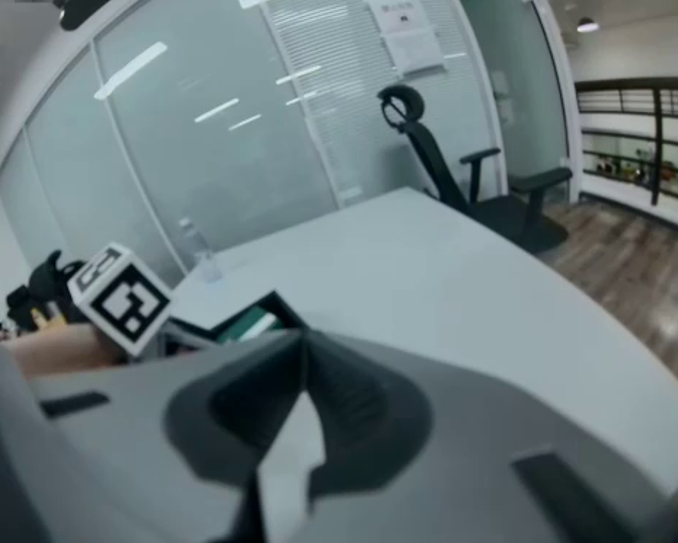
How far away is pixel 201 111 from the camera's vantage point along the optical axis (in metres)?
0.797

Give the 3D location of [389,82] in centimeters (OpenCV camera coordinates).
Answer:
(29.5, -93.9, 86.2)

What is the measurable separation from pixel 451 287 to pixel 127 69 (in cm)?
181.2

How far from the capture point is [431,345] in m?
0.295

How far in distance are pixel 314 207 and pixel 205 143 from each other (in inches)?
27.60

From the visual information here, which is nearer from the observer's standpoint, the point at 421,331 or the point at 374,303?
the point at 421,331

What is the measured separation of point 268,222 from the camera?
1159 mm

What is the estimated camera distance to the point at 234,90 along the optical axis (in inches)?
30.59

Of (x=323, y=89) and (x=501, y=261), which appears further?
(x=323, y=89)

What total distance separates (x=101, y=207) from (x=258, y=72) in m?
1.414

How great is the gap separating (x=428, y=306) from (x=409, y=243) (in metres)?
0.207

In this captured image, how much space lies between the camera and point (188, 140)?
2.826ft

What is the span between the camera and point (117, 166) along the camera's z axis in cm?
84.0

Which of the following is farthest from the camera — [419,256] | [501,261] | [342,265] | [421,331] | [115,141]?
[115,141]

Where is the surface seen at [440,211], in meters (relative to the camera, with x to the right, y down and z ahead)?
(0.292, -0.160, 0.592)

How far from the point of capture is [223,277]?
69.2 centimetres

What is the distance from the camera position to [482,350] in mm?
261

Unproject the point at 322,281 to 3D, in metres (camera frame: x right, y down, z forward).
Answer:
(-0.038, 0.024, 0.506)

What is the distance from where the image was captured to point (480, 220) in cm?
98.6

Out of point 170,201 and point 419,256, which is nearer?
point 419,256

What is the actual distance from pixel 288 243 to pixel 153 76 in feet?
4.104

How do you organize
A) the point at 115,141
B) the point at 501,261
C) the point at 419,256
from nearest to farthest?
the point at 501,261
the point at 419,256
the point at 115,141

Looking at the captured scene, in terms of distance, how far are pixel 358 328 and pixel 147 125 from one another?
146.5 cm
